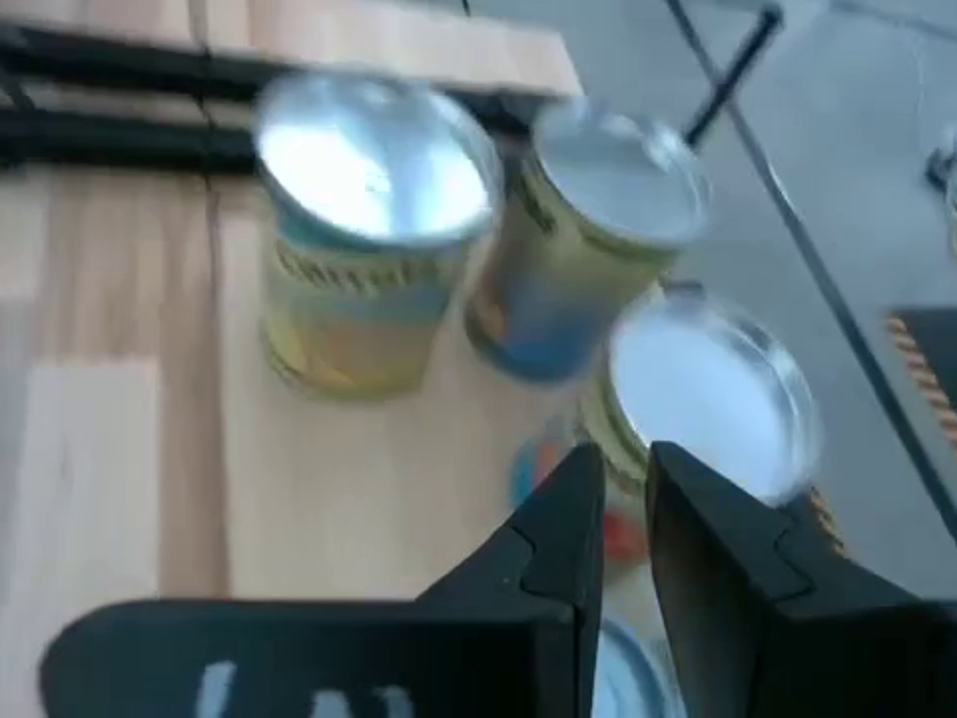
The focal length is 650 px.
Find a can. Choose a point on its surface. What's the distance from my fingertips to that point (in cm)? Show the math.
Where the fingertips would meet: at (624, 469), depth ≈ 10.9 cm
Can: at (381, 172), depth ≈ 18.1 cm
Ahead = object depth - fingertip depth = 18.1 - 10.9 = 7.2 cm
Right of the fingertips ≈ -6.1 cm
Down from the fingertips ≈ -7.1 cm
Distance = sqrt(ahead^2 + right^2 + down^2) = sqrt(7.2^2 + (-6.1)^2 + (-7.1)^2) = 11.8 cm
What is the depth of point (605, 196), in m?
0.206
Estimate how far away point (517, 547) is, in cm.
6.9
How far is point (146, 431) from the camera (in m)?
0.248
